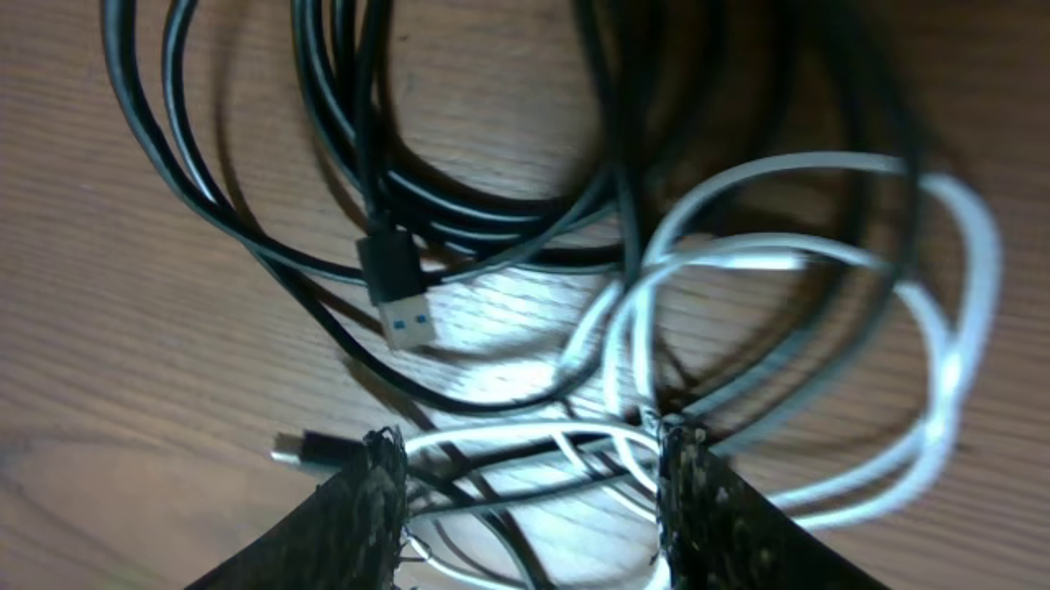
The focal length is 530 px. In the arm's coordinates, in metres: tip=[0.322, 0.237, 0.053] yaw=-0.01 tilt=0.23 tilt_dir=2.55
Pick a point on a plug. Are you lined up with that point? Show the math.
Plug: at (391, 267)
Spot straight below the gripper: (563, 349)
Error right in the picture ≈ -0.042 m
Error up in the picture ≈ 0.028 m
Picture right, in the arm's axes = (cos(yaw), sin(yaw)) = (cos(-0.01), sin(-0.01)) = (1.000, -0.010)
Picture up, in the arm's axes = (-sin(yaw), cos(yaw)) = (0.010, 1.000)
Move = error right * picture right + error up * picture up = -0.042 * (1.000, -0.010) + 0.028 * (0.010, 1.000) = (-0.042, 0.028) m
Goal = tip + move = (0.322, 0.237) + (-0.042, 0.028) = (0.280, 0.265) m
Length of the move = sqrt((-0.042)^2 + 0.028^2) = 0.050 m
Lined up (within 0.02 m)? 0.050 >= 0.02, so no
